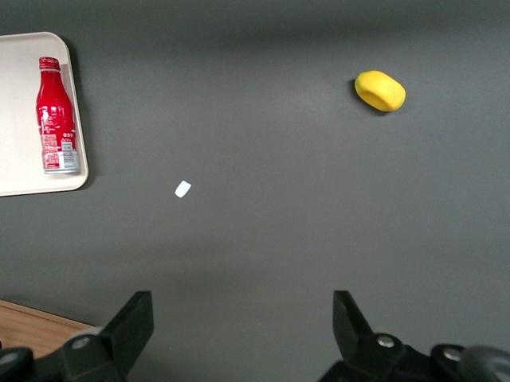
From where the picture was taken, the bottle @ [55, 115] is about 50.2 centimeters away.
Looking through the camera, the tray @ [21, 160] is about 54.7 centimeters away.
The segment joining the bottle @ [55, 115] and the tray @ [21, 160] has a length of 12.3 centimeters.
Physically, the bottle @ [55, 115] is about 18.9 centimeters in length.
